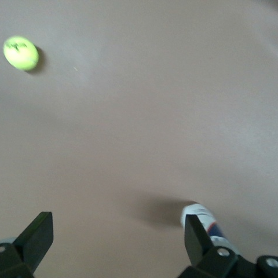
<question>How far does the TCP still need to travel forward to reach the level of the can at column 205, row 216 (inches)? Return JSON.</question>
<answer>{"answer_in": 13.0}</answer>
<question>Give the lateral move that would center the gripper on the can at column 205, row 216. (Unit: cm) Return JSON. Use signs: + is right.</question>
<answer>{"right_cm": 17.2}</answer>
